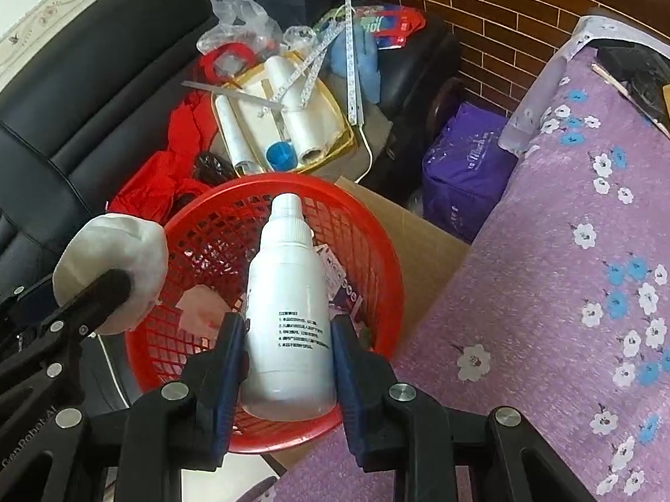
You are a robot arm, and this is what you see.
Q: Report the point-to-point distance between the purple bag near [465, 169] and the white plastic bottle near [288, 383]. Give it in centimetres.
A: The distance separating the purple bag near [465, 169] and the white plastic bottle near [288, 383] is roughly 87.7cm.
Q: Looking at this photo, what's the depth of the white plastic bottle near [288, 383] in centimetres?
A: The white plastic bottle near [288, 383] sits 9.3cm from the camera.
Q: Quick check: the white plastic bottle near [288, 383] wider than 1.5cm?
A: yes
